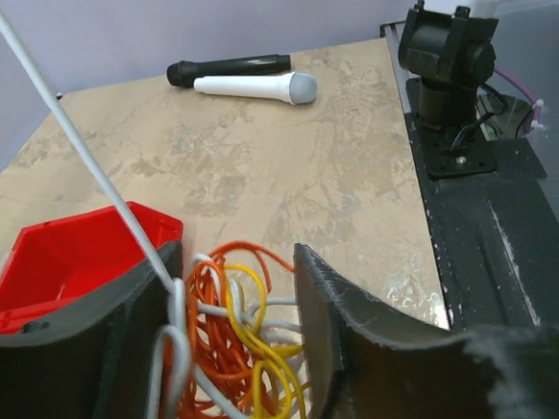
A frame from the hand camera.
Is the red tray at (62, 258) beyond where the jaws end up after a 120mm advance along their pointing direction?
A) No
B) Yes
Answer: B)
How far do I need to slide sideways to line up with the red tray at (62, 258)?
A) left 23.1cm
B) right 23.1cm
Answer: A)
